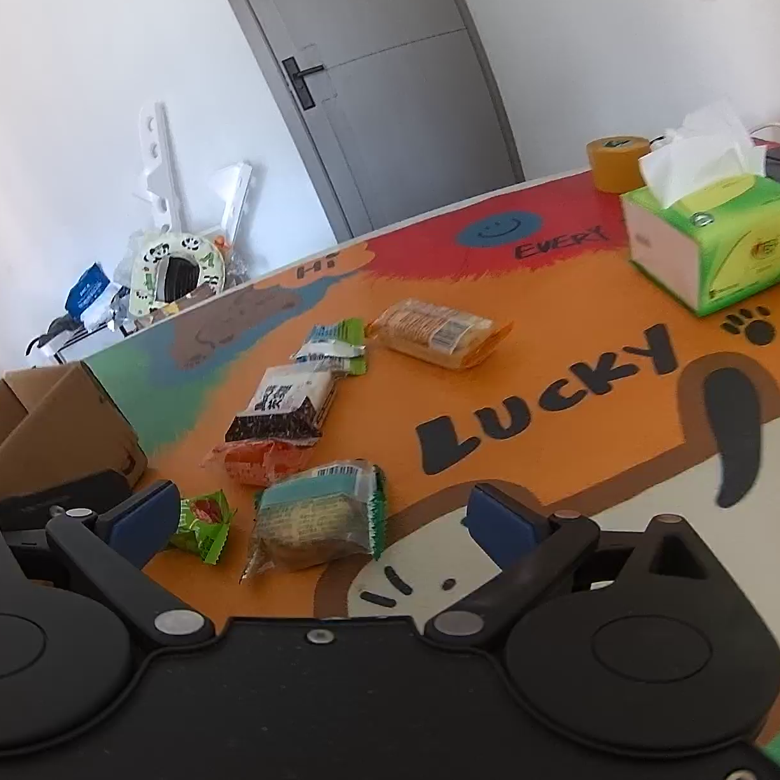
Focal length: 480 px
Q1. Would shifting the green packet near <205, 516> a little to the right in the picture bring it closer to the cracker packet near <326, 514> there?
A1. yes

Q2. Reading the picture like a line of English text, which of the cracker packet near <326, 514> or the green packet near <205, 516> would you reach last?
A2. the cracker packet

